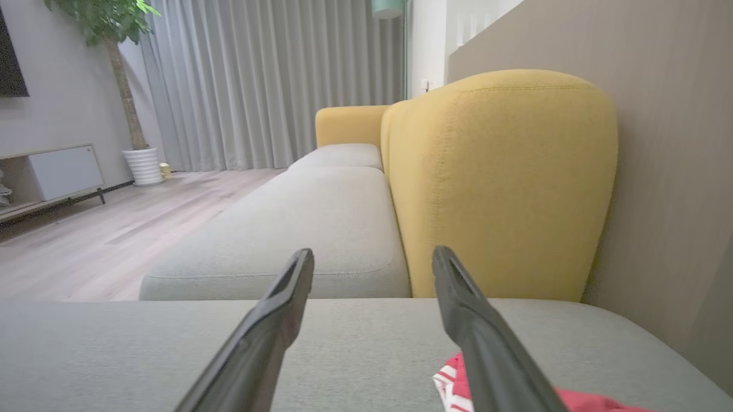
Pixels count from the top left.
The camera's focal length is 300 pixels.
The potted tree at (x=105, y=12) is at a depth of 260.0 centimeters.
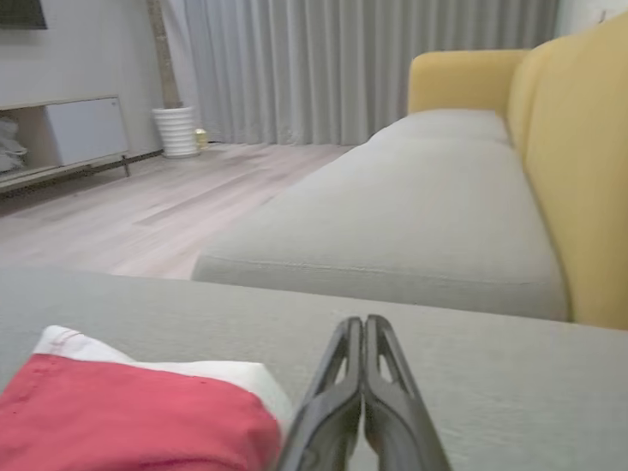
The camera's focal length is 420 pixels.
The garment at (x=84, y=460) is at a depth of 17.4 centimeters.
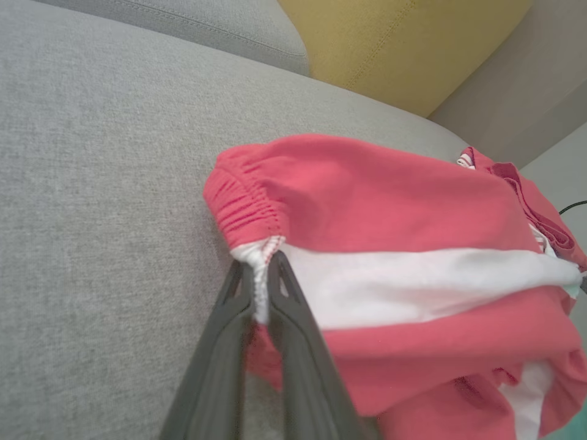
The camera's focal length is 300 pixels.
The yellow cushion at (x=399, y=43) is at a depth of 52.9 centimeters.
